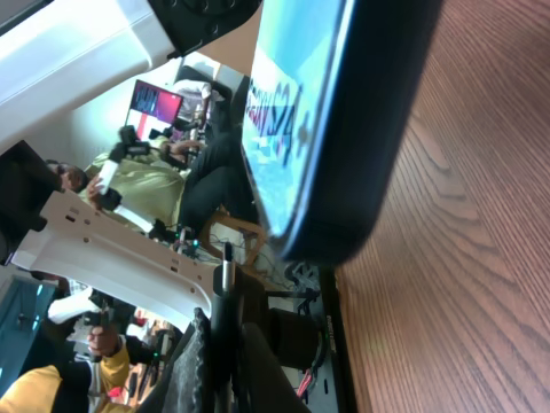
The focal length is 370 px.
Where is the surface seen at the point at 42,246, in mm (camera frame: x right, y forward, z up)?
(-191, 286, -33)

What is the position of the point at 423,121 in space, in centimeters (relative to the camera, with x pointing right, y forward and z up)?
(16.9, 44.8, 9.9)

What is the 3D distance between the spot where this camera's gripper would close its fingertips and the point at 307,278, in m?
0.430

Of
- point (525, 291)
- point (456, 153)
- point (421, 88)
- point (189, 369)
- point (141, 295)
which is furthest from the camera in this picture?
point (421, 88)

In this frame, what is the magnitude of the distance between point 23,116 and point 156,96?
327.3 centimetres

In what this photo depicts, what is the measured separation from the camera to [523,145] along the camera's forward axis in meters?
0.327

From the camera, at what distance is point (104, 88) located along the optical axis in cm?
21.8

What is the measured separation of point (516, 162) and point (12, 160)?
1.353 ft

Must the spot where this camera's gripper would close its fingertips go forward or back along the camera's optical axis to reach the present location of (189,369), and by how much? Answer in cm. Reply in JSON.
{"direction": "back", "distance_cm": 2.8}

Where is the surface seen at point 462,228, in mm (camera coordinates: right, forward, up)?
(166, 351, -20)

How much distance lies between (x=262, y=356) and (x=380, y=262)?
1.243 ft

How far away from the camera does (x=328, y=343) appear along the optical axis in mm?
431

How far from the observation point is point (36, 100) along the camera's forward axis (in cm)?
21.7

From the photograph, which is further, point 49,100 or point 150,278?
point 150,278

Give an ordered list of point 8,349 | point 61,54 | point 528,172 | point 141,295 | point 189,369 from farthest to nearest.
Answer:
point 8,349 → point 141,295 → point 528,172 → point 61,54 → point 189,369

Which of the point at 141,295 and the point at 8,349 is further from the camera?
the point at 8,349

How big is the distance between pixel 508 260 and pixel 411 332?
0.352 ft

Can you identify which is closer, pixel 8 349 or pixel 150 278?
pixel 150 278

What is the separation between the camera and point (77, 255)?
11.86 inches

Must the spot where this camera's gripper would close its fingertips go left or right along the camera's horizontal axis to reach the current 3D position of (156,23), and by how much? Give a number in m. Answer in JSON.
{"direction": "left", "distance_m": 0.054}

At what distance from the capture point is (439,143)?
16.21 inches

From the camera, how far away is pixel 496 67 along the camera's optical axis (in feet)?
1.239

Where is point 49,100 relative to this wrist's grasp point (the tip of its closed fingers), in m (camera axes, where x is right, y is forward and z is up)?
(-0.130, 0.124, 0.101)

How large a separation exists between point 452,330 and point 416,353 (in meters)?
0.042

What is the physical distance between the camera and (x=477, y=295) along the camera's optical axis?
317 millimetres

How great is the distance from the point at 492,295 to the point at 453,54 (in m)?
0.275

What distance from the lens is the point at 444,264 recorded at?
35.6 centimetres
